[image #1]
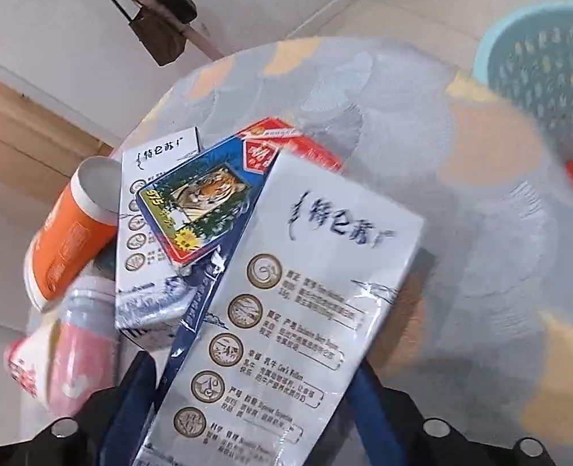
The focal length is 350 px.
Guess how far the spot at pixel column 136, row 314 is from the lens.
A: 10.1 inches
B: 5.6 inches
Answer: B
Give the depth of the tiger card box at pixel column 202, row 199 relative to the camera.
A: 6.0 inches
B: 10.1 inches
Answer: A
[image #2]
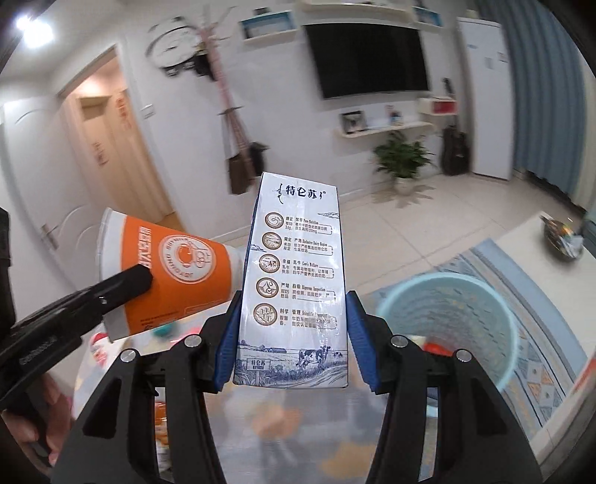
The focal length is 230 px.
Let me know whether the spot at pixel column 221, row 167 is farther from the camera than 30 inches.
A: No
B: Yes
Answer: B
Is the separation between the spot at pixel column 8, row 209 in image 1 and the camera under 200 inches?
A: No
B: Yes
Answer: B
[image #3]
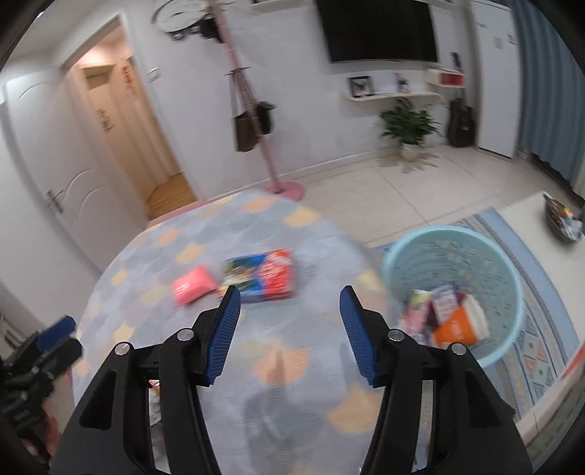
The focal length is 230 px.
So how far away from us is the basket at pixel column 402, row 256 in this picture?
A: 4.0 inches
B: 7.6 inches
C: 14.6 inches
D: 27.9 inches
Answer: C
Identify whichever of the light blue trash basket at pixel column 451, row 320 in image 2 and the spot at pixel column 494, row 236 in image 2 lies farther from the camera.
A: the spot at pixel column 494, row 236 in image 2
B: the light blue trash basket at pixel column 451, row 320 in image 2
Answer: A
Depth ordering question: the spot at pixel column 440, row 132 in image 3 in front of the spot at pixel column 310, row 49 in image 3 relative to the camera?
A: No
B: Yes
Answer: A
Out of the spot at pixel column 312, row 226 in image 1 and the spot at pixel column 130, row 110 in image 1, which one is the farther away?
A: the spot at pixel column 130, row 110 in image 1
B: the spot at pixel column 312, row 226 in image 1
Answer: A
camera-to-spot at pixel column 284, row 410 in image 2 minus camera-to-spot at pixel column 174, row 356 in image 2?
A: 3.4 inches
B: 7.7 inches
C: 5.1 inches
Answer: C
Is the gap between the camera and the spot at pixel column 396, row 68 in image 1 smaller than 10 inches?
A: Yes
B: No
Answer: A
